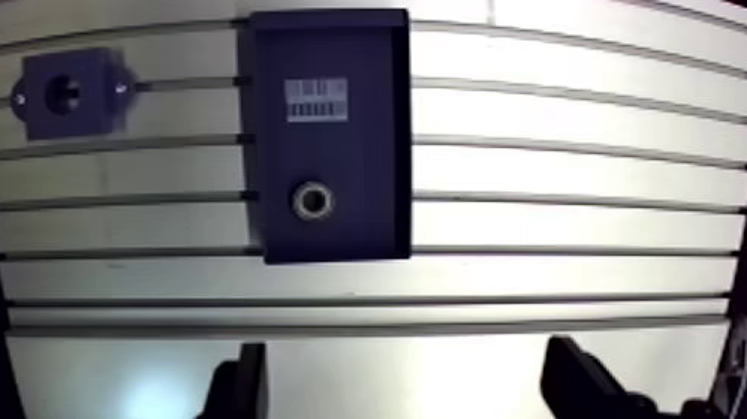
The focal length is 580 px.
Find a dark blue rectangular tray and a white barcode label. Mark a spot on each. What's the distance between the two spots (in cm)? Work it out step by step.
Dark blue rectangular tray: pixel (349, 166), depth ≈ 48.0 cm
White barcode label: pixel (318, 99), depth ≈ 45.9 cm
Gap across the image ≈ 6.0 cm
Depth gap = 48.0 - 45.9 = 2.1 cm
Total distance = sqrt(gap across the image^2 + depth gap^2) = sqrt(6.0^2 + 2.1^2) = 6.4 cm
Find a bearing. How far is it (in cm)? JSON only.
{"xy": [313, 199], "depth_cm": 48.8}
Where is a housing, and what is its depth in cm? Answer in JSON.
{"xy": [86, 112], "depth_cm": 44.1}
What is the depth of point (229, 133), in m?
0.475
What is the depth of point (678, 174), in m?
0.486
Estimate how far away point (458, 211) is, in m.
0.502
